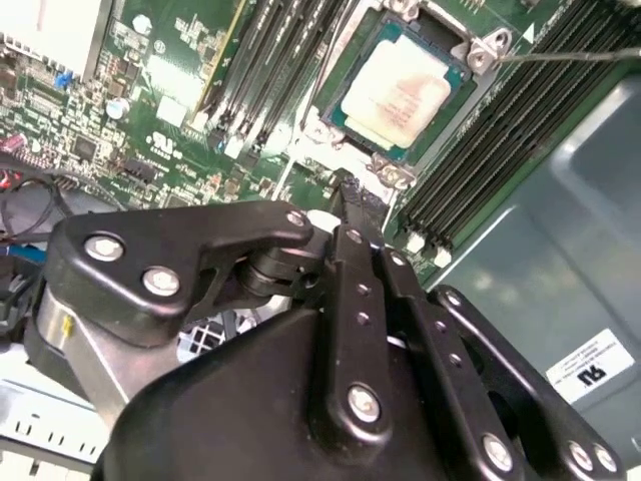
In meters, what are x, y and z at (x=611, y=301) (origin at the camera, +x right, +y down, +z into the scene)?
(0.112, 0.024, 0.150)

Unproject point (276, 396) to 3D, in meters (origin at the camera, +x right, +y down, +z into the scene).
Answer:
(-0.007, 0.026, 0.064)

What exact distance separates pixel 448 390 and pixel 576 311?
0.119 m

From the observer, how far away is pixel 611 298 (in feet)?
0.494

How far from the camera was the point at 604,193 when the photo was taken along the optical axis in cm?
17.6

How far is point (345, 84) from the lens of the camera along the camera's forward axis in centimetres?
19.7

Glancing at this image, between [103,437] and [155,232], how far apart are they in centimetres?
21.9

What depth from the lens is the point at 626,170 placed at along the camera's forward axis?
0.173 m

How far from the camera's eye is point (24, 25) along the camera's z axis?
18.2 centimetres

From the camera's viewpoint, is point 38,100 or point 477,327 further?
point 38,100

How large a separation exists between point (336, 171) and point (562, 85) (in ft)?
0.394

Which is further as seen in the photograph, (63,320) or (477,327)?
(477,327)

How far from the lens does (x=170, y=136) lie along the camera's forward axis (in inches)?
8.57

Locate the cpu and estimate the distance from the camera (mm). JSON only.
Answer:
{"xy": [402, 88], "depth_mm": 192}

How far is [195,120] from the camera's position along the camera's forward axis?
19.2 cm

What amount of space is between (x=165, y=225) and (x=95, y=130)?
6.72 inches

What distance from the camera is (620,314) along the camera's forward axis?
14.5cm

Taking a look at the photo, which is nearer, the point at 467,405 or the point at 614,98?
the point at 467,405
